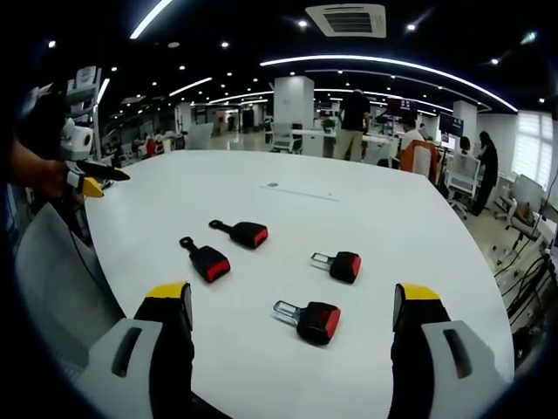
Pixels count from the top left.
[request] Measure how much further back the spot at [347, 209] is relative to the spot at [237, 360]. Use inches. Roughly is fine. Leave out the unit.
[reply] 15
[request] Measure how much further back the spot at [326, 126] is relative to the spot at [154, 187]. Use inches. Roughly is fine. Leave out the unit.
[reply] 111
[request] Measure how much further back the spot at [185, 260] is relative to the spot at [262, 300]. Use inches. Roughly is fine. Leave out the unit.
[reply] 3
